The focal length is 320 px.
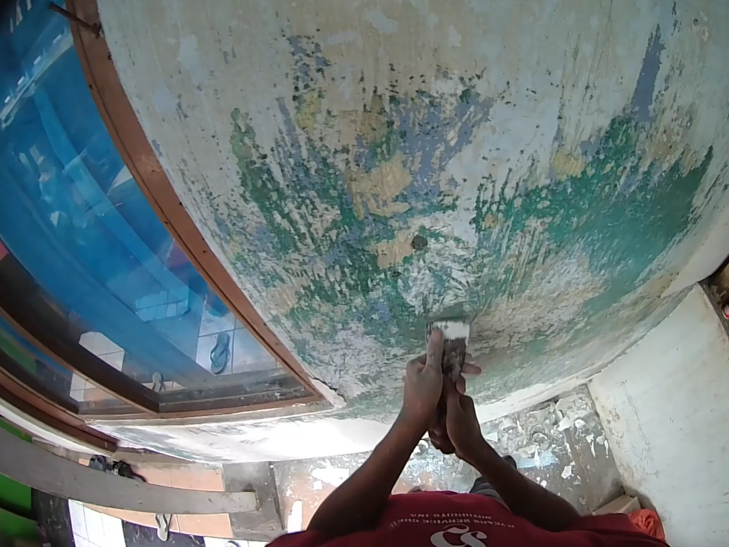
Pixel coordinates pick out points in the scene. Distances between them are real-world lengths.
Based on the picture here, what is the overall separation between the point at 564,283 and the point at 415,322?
0.750 ft

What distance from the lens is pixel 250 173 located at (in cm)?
21.0

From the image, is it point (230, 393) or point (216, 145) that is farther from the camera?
point (230, 393)

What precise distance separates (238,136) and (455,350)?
35.8cm

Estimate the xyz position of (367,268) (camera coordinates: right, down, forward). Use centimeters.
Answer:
(0.2, -0.5, 31.3)

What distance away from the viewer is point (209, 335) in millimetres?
1949

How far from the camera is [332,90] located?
17.4 cm

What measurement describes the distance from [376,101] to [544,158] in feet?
0.50

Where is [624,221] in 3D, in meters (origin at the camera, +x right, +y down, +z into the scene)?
(0.329, -0.072, 0.302)

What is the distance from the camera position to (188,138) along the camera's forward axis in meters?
0.18

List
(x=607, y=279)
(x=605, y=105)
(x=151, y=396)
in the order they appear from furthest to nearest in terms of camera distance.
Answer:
(x=151, y=396) → (x=607, y=279) → (x=605, y=105)

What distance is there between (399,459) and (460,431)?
0.294 feet

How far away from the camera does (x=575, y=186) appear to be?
0.835 ft

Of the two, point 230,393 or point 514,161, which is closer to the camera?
point 514,161

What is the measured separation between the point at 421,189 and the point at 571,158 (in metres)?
0.14

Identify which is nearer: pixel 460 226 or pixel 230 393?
pixel 460 226

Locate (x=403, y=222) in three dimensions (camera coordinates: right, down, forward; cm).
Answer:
(3.3, -4.5, 27.2)

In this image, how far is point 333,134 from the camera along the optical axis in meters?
0.20

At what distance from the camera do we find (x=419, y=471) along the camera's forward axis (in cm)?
121.7

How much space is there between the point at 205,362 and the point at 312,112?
6.572ft

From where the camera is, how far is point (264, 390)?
65.9 cm

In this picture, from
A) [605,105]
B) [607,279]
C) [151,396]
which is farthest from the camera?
[151,396]

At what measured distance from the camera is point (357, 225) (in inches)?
10.55
